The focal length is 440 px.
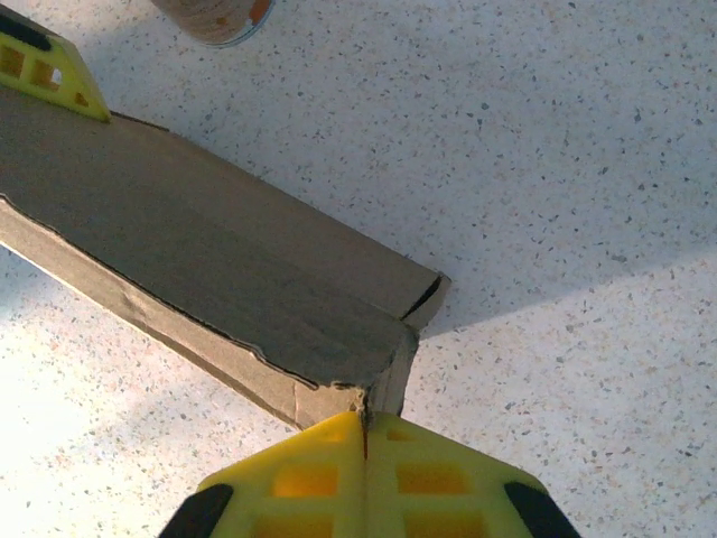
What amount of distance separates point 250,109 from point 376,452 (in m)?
0.25

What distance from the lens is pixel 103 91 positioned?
0.982 ft

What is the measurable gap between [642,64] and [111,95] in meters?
0.33

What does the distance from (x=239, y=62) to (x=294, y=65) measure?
0.123 feet

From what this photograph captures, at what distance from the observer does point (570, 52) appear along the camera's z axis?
235 millimetres

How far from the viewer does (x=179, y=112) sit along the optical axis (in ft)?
0.94

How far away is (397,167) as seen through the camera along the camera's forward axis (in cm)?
25.4

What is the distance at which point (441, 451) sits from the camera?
7.2cm

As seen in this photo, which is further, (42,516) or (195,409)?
(42,516)

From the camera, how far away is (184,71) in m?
0.29

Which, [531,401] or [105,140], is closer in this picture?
[105,140]

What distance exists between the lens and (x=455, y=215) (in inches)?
9.68

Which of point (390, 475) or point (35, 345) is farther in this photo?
point (35, 345)

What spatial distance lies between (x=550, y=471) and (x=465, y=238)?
13.3 cm

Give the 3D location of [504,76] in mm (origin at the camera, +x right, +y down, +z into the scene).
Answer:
(80, -109, 242)

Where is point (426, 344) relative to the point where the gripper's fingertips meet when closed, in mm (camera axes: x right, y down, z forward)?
(36, 5, 154)

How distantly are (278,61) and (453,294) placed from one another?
179 mm

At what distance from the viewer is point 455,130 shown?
9.73 inches

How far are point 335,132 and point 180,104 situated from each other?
0.356 ft

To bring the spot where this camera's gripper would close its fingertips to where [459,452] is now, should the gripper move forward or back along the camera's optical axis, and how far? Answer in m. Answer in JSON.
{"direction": "back", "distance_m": 0.021}

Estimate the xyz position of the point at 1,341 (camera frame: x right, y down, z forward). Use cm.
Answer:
(-25.7, 4.9, 31.1)

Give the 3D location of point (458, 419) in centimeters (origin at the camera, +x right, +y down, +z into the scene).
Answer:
(5.5, 8.1, 24.2)

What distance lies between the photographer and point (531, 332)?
236 millimetres

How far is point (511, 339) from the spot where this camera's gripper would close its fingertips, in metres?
0.17

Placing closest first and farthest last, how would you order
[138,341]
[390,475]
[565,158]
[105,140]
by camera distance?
[390,475] → [105,140] → [565,158] → [138,341]

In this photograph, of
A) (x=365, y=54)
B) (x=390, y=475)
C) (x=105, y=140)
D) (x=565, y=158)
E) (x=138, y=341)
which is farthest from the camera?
(x=138, y=341)

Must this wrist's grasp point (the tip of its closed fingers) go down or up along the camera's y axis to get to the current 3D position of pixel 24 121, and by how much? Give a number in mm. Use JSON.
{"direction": "up", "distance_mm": 94}
